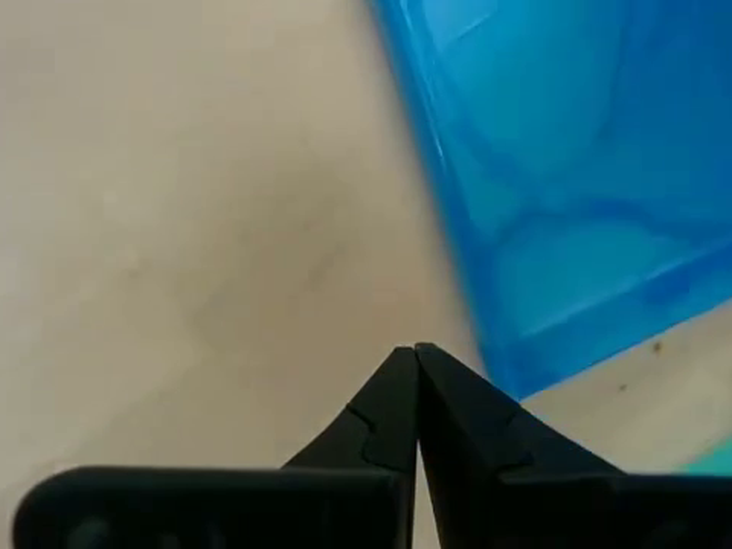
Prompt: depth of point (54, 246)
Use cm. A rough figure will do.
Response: Somewhere near 11 centimetres.

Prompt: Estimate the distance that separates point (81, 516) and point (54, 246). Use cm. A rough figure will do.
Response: About 10 centimetres.

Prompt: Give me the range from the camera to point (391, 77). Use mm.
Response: It's about 128 millimetres away.

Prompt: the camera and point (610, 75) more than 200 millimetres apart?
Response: No.

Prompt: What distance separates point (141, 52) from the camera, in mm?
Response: The camera is 112 millimetres from point (141, 52).

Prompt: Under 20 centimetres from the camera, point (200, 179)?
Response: Yes.

